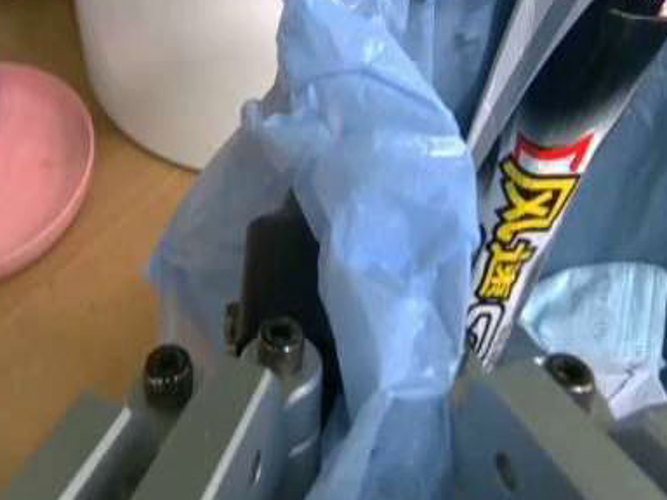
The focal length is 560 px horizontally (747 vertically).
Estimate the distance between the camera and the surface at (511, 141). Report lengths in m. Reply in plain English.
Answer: Roughly 0.169 m.
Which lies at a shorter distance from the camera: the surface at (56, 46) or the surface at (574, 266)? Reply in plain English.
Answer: The surface at (574, 266) is closer.
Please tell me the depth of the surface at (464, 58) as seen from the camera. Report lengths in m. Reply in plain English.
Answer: Close to 0.161 m.
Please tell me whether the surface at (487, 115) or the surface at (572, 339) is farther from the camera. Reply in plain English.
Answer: I'd go with the surface at (572, 339).
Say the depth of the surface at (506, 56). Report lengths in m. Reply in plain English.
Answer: Close to 0.160 m.
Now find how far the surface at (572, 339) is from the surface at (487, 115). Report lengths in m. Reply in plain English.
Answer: approx 0.093 m
